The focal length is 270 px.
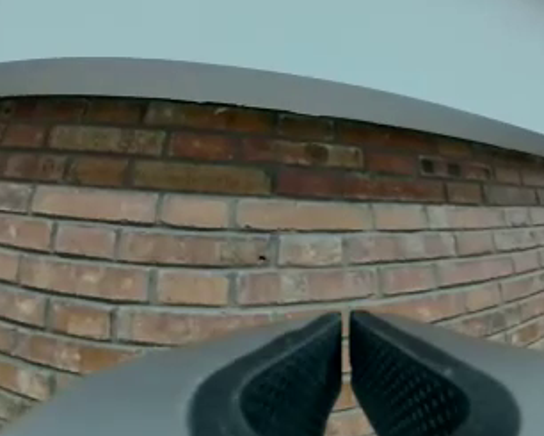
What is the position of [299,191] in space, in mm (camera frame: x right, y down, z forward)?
(45, -44, 447)

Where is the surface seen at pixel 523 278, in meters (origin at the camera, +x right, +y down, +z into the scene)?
(0.562, 0.163, 0.444)

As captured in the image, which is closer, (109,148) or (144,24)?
(144,24)

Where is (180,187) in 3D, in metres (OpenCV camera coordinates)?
(-0.146, -0.046, 0.432)

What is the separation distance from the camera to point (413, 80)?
353 mm

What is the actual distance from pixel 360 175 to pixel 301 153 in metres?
0.114

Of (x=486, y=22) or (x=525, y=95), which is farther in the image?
(x=486, y=22)

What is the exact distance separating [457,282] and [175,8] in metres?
0.673

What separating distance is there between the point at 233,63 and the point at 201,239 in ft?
0.839

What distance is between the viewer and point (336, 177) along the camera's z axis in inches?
18.05

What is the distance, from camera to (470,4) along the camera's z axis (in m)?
0.445

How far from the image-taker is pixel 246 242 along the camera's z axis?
0.422 metres

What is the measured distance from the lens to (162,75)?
1.158 ft

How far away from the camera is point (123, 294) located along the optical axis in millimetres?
390

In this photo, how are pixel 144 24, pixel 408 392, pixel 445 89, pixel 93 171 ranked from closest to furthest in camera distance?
pixel 408 392 → pixel 144 24 → pixel 445 89 → pixel 93 171

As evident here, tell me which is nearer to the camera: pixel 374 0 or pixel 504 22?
pixel 374 0

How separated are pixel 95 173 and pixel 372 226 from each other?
0.475 metres

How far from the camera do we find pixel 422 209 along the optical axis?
459 mm

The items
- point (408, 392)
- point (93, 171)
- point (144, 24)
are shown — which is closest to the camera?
point (408, 392)

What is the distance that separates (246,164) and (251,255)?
14.8 cm

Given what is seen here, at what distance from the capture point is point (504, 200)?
1.590 feet

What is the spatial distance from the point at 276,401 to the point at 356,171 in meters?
0.442

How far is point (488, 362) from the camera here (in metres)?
0.055
